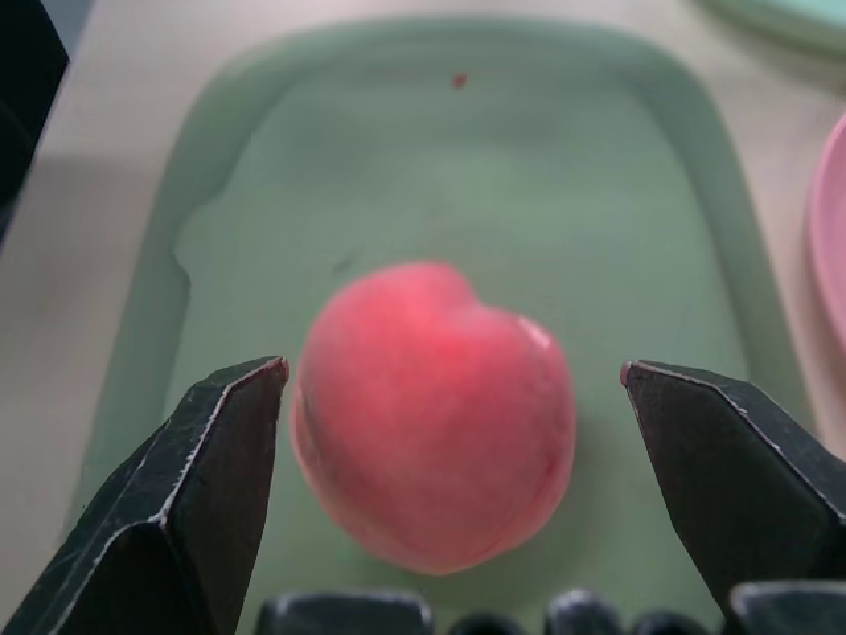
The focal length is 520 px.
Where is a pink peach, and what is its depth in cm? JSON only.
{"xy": [432, 426], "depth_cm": 9.4}
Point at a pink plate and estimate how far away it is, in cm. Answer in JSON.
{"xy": [824, 257], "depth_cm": 15.8}
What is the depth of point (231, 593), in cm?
6.8
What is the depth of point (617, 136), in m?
0.190
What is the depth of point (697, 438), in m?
0.078
